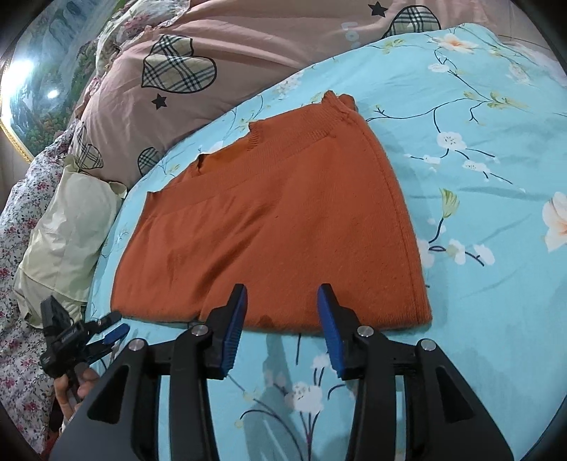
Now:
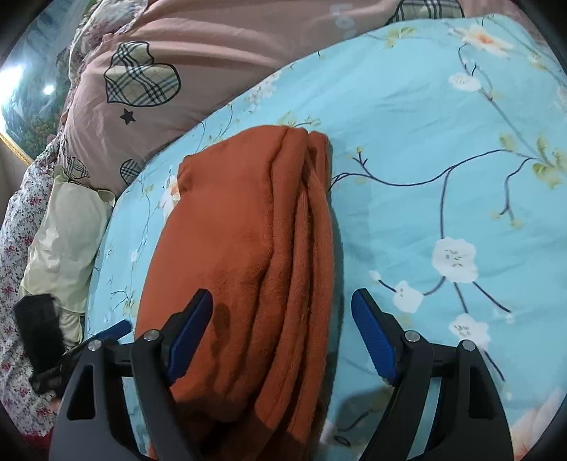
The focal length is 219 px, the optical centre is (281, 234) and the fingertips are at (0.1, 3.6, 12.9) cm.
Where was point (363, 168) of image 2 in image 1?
[382, 114]
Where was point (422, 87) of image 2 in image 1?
[413, 72]
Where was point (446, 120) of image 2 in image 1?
[431, 88]
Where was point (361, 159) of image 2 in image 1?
[380, 110]
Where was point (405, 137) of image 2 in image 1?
[405, 97]
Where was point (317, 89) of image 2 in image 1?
[337, 80]
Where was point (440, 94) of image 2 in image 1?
[425, 75]
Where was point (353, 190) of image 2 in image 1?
[380, 125]
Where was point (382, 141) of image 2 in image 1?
[391, 101]
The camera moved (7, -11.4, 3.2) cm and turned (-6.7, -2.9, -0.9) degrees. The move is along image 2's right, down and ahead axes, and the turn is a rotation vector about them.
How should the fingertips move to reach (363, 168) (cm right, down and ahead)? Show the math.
Match in image 1: (382, 114)
Lens distortion: too large to triangulate
Estimated depth ≈ 15.6 cm
Right of the camera ≈ 6.4 cm
Down from the camera ≈ -5.1 cm
From the fingertips = (right, down, depth) − fingertips = (6.4, -5.1, 15.6) − (0.1, 3.6, 12.9) = (6.3, -8.7, 2.7) cm
Between the fingers? no
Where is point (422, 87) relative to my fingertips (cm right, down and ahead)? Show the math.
Match in image 1: (413, 72)
Lens distortion: too large to triangulate
Estimated depth ≈ 13.9 cm
Right of the camera ≈ 13.5 cm
Down from the camera ≈ -13.9 cm
From the fingertips = (right, down, depth) − fingertips = (13.5, -13.9, 13.9) − (0.1, 3.6, 12.9) = (13.4, -17.5, 1.0) cm
Between the fingers? no
